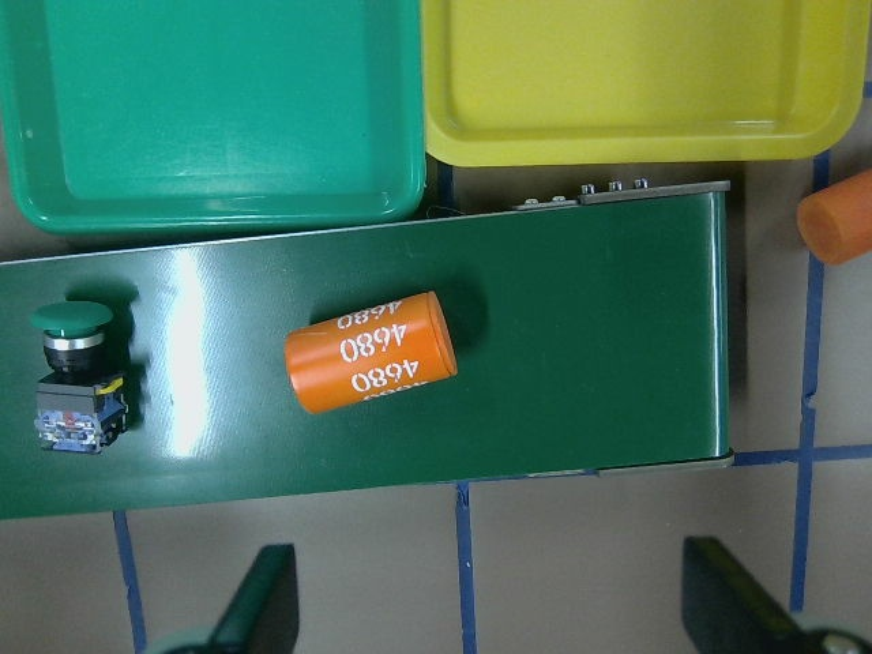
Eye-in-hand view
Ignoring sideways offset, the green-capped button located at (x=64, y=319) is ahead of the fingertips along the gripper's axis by 176 mm.
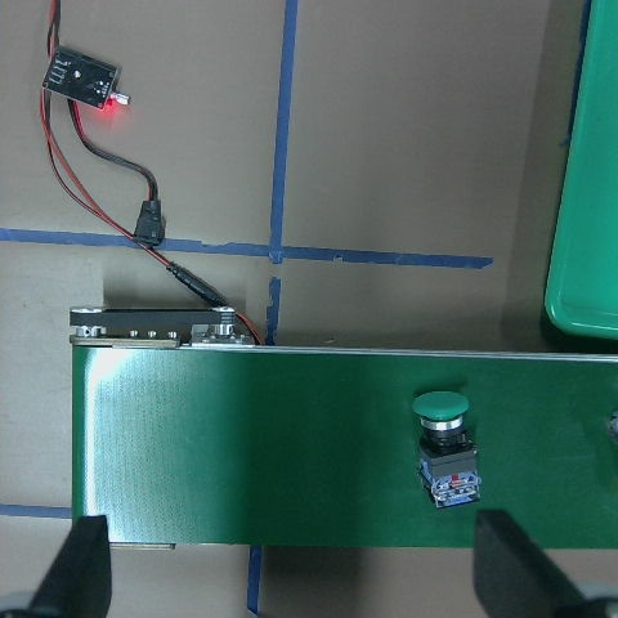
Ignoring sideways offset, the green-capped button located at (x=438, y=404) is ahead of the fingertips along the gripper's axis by 270 mm.
